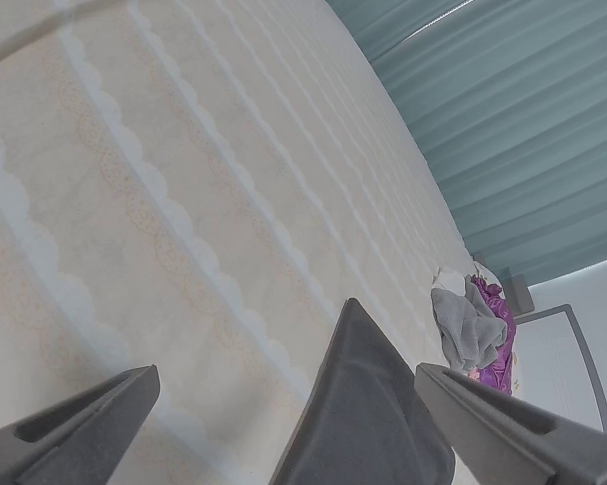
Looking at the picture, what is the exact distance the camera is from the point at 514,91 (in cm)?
113.5

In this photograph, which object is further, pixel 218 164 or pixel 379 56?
pixel 379 56

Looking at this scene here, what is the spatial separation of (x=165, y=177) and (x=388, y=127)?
78.4 cm

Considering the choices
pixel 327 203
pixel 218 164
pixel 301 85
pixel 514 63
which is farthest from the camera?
pixel 514 63

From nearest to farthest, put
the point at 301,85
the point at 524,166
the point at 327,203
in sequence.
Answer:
the point at 327,203 → the point at 301,85 → the point at 524,166

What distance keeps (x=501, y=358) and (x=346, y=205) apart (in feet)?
1.978

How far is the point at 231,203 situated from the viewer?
0.201m

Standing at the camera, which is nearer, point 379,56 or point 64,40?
point 64,40

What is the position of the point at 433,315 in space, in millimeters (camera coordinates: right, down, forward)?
(240, 134, 487)

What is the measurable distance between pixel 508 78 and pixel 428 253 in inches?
49.68

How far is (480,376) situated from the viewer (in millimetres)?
599

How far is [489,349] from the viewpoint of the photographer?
481mm

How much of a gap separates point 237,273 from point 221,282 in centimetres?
1.5

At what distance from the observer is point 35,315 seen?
0.086 meters

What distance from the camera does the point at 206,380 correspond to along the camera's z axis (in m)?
0.139

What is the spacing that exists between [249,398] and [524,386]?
4.761 ft

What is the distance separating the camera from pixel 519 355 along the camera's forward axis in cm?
115.2

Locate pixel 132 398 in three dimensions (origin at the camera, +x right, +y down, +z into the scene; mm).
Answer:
(-54, 50, 73)

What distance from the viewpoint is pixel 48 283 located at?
0.310 ft

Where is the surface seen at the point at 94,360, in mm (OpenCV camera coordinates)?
(-92, 53, 100)

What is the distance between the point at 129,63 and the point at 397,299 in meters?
0.396

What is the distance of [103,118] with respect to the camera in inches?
5.41

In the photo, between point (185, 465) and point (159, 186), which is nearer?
point (185, 465)
